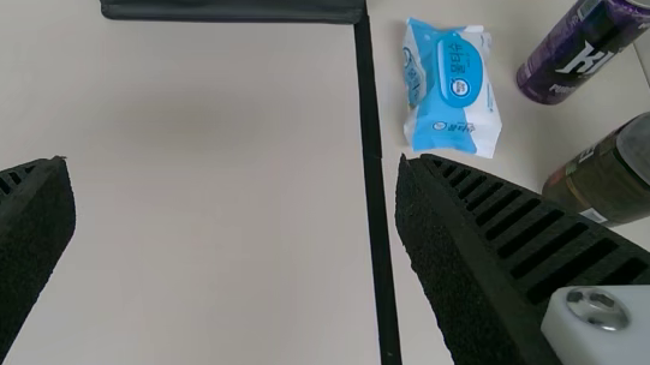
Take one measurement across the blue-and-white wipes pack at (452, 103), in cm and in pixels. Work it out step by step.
Real size: about 12.1 cm
Edges: (451, 29), (453, 148)
Size in the image = sqrt((453 - 451)^2 + (148 - 29)^2) = 119 px
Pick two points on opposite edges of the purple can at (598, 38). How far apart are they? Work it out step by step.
Real size: about 5.5 cm
Edges: (569, 10), (615, 55)
Size in the image = sqrt((615 - 569)^2 + (55 - 10)^2) = 64 px
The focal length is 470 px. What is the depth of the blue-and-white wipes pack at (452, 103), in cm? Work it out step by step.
Distance from the camera = focal length * real size / size in the image = 470 * 12.1 / 119 = 47.8 cm
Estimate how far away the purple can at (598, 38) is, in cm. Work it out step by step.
Distance from the camera = focal length * real size / size in the image = 470 * 5.5 / 64 = 40.4 cm
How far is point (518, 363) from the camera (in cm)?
6.1
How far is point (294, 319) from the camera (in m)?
0.408
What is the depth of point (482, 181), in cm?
9.7
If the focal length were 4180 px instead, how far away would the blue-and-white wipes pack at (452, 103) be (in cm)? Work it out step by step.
Distance from the camera = focal length * real size / size in the image = 4180 * 12.1 / 119 = 425.0 cm
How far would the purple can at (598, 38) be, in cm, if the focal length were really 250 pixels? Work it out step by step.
Distance from the camera = focal length * real size / size in the image = 250 * 5.5 / 64 = 21.5 cm
